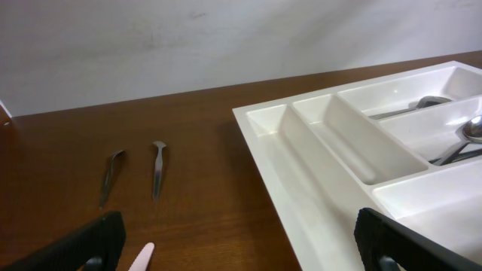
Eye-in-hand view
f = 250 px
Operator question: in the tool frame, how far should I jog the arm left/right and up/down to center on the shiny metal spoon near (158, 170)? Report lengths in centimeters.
Left by 12.8 centimeters, down by 14.0 centimeters.
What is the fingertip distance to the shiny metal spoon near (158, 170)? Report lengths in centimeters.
About 30.8 centimeters.
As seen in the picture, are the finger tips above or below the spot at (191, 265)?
Above.
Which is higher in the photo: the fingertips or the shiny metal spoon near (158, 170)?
The shiny metal spoon near (158, 170).
